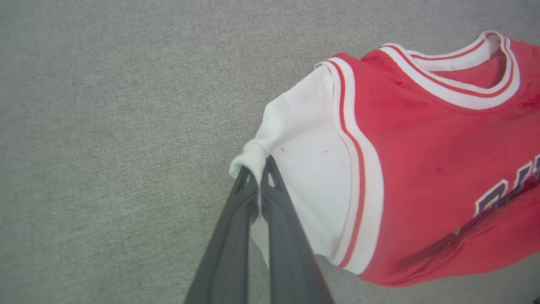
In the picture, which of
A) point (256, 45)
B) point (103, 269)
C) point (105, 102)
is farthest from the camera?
point (256, 45)

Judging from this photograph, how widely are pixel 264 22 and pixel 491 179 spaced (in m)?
0.22

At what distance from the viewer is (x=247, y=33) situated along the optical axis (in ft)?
0.59

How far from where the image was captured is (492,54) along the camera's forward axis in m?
0.20

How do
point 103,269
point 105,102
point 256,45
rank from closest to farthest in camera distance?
point 103,269 → point 105,102 → point 256,45

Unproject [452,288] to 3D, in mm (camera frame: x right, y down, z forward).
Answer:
(143, 111, 149)

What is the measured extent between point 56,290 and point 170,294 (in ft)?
0.23

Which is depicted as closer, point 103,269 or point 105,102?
point 103,269

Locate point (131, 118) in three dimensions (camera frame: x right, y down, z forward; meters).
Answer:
(-0.098, -0.019, 0.147)

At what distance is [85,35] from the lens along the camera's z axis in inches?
6.64

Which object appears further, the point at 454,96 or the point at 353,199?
the point at 454,96

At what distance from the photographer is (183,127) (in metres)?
0.15

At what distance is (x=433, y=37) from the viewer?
20.0cm

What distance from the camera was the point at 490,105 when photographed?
0.540ft

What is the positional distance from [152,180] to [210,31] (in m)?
0.13

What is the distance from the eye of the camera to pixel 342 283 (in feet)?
0.45

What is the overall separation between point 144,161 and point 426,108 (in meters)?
0.21

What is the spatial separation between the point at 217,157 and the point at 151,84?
0.08 m

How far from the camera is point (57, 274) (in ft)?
0.39

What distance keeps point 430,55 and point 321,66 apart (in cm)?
12.4

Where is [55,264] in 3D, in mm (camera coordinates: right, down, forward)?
(-131, 74, 119)

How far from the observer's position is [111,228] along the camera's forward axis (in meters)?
0.13

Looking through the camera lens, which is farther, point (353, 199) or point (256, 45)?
point (256, 45)
